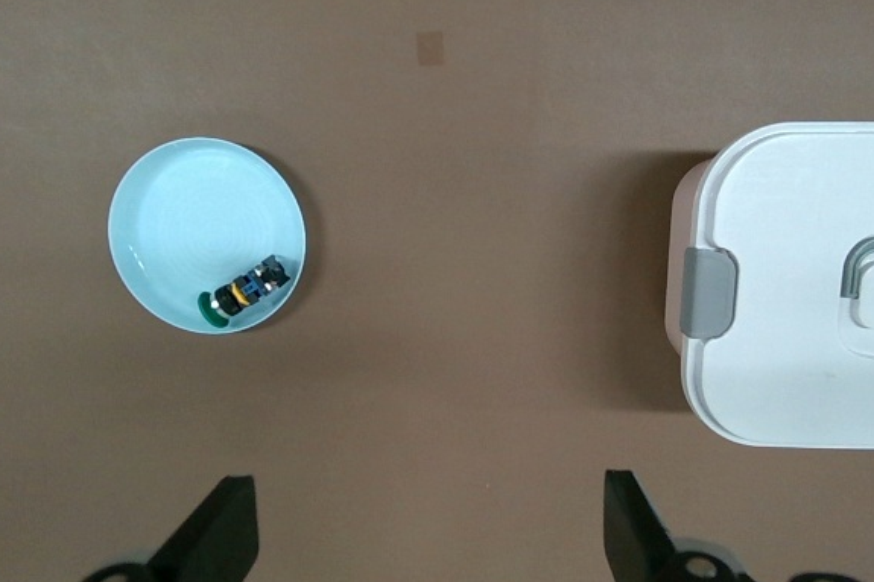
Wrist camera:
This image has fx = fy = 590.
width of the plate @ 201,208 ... 18.8 cm
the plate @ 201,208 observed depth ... 56.0 cm
